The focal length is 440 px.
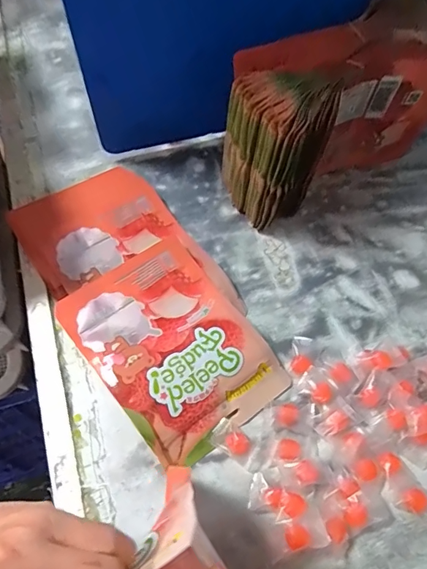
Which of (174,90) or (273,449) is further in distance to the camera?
(174,90)

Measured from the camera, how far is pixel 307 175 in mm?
512

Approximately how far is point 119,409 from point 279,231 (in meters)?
0.294

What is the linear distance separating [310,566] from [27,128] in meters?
0.650

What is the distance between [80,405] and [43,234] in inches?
8.54

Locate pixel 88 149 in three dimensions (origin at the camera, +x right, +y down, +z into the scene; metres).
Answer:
(-0.171, -0.183, 0.644)

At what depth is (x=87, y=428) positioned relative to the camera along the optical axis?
42.8 centimetres

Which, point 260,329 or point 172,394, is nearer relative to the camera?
point 172,394

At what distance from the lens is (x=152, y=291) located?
19.31 inches

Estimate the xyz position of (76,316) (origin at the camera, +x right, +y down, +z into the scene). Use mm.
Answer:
(-143, 36, 466)

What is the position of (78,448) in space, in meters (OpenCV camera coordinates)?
(-0.132, 0.162, 0.417)

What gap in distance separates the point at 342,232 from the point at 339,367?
0.193m

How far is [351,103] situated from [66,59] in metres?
0.467

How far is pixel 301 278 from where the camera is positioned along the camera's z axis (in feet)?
1.725

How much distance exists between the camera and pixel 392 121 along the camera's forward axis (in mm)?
561

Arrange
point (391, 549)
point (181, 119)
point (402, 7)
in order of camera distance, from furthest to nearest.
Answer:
1. point (181, 119)
2. point (402, 7)
3. point (391, 549)

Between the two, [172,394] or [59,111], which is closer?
[172,394]

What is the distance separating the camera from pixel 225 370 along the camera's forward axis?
0.436 meters

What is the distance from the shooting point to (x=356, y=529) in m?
0.372

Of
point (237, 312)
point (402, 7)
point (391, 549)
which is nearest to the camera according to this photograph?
point (391, 549)

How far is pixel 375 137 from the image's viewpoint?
0.577 metres

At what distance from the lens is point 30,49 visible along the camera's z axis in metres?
0.766

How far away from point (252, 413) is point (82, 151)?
1.425 ft
